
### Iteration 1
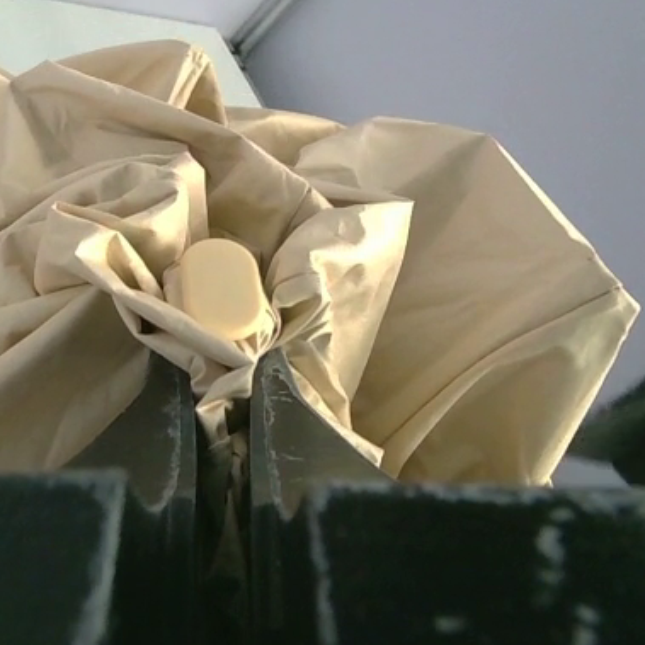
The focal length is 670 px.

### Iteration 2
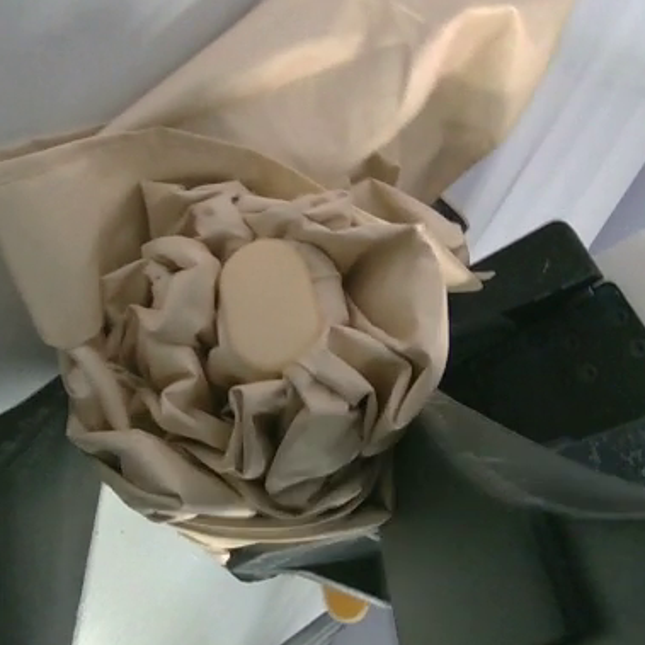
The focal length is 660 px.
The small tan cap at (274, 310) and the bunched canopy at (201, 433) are 0.021 m apart.
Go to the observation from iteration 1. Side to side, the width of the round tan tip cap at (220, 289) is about 0.021 m.
